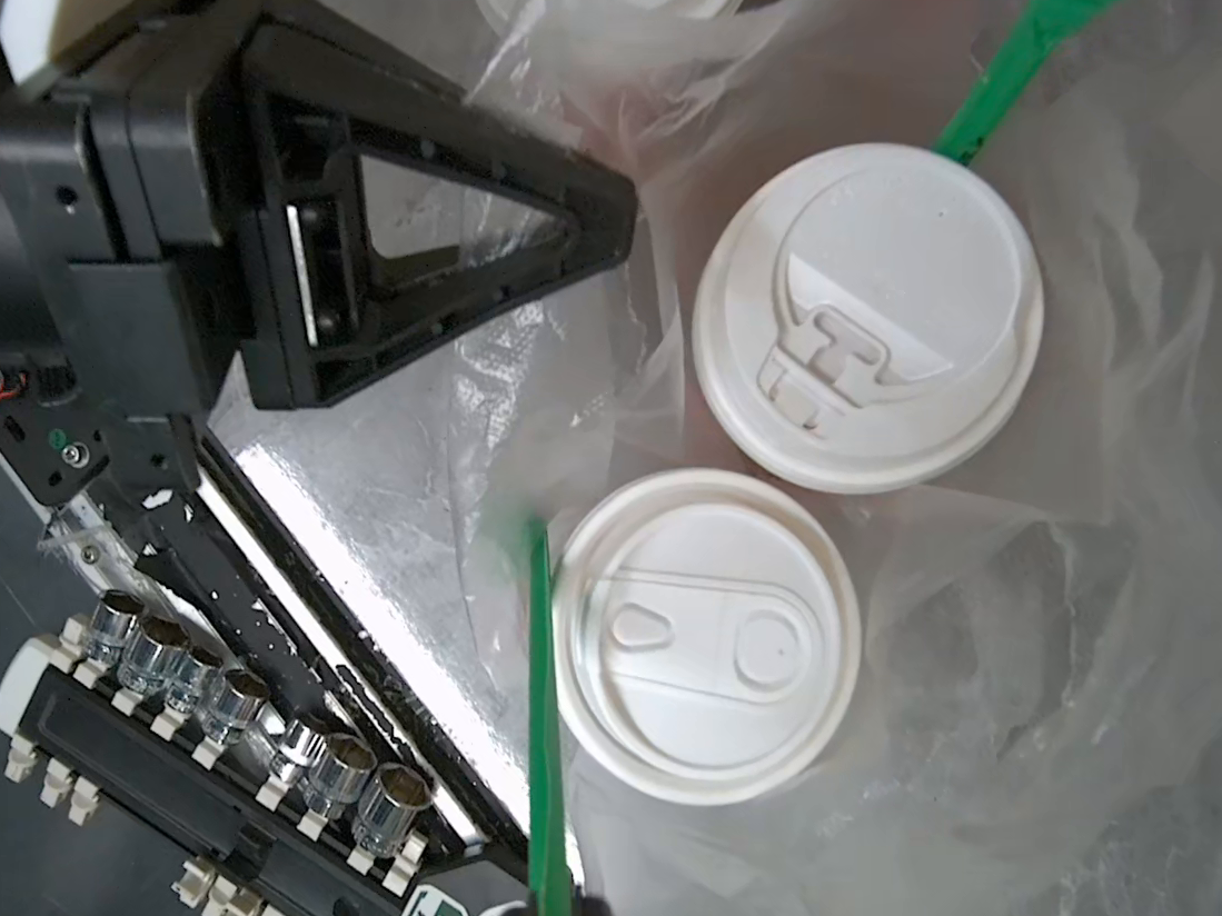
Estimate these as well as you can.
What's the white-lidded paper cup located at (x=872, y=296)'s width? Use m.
0.090 m
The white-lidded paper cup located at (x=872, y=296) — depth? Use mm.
201 mm
